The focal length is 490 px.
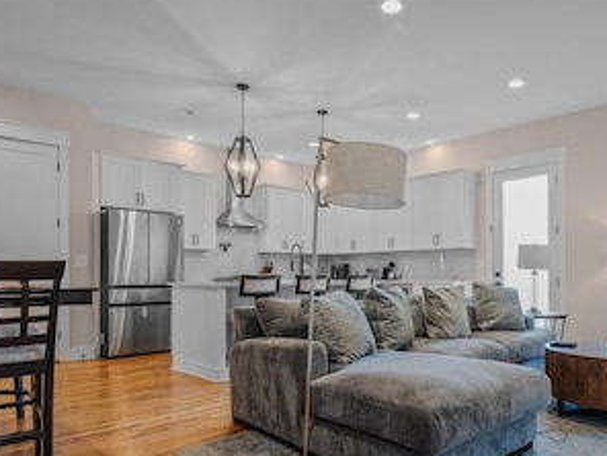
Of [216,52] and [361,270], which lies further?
[361,270]

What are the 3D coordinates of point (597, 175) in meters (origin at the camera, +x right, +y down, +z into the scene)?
(3.30, -0.57, 5.16)

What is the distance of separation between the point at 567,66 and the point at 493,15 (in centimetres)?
125

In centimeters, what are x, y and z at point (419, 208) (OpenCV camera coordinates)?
(170, -25, 688)

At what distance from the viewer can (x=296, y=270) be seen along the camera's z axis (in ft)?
27.1

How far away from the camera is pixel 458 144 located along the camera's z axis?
22.1ft

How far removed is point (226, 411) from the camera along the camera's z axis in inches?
132

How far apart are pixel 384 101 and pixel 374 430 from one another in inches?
161

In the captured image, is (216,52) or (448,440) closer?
(448,440)

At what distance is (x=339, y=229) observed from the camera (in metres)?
8.02

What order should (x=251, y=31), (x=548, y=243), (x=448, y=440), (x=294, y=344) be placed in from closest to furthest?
(x=448, y=440)
(x=294, y=344)
(x=251, y=31)
(x=548, y=243)

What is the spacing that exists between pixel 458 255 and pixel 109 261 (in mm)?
4412

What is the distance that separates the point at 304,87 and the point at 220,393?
3.01m

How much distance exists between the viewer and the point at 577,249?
5.24 meters

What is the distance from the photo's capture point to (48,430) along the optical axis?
7.49 ft

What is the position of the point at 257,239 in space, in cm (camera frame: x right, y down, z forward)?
(-66, 23, 808)

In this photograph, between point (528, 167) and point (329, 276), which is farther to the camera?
point (329, 276)

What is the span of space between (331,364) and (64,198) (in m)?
4.30

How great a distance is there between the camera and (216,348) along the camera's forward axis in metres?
4.48

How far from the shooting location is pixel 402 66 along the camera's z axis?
4.52 meters

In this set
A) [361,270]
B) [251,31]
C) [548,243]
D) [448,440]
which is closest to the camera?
[448,440]

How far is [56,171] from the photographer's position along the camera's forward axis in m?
5.74

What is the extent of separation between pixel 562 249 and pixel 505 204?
3.25 ft
